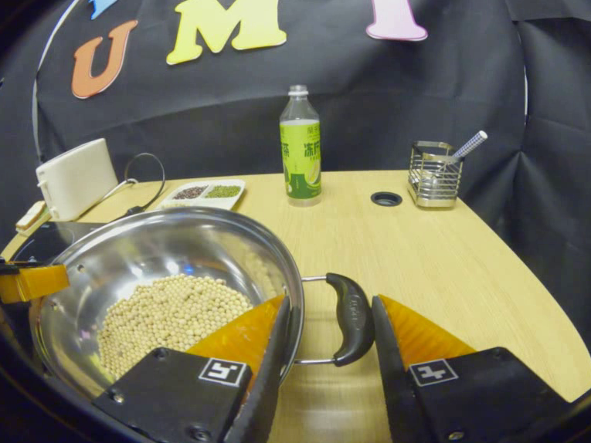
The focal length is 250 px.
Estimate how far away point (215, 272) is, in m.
0.23
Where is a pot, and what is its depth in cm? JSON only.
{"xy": [200, 241], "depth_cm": 22.9}
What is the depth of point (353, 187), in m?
0.47
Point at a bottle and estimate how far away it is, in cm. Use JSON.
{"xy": [300, 118], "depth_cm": 34.3}
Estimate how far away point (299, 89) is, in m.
0.33
